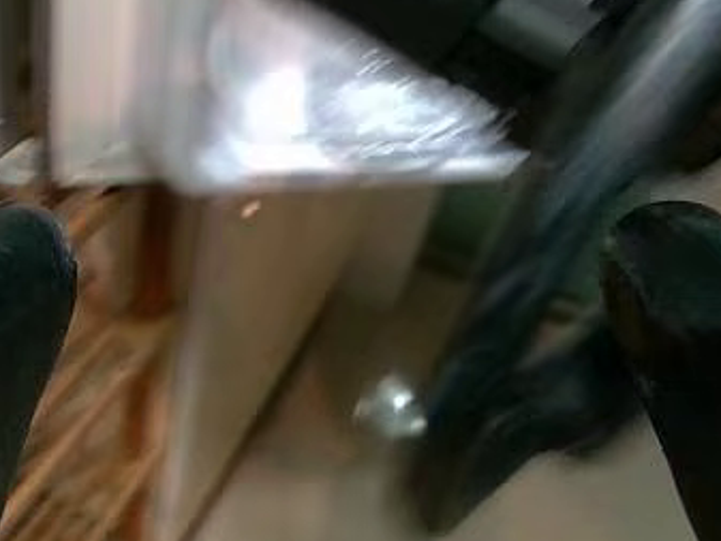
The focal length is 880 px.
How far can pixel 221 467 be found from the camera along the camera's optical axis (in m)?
1.009

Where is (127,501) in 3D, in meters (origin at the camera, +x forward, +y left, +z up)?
(0.748, 0.200, -0.197)

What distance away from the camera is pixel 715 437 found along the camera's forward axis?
0.083 meters

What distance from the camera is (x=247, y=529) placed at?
1.011m

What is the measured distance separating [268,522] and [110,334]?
47.4cm

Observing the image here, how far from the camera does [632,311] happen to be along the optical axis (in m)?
0.093

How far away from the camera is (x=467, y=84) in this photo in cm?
13.6

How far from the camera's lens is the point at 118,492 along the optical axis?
2.453ft

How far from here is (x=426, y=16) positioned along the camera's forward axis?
0.131 meters

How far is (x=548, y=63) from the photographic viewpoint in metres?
0.126

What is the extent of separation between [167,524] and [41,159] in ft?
1.792

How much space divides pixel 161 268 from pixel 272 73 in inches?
10.20

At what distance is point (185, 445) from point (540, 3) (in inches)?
27.56

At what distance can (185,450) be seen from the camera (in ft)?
2.567

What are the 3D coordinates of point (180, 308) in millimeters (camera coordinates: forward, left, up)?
(640, 133, -29)

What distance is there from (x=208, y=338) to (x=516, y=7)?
567 mm

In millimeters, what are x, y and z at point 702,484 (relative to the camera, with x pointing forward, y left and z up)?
(86, -31, -19)
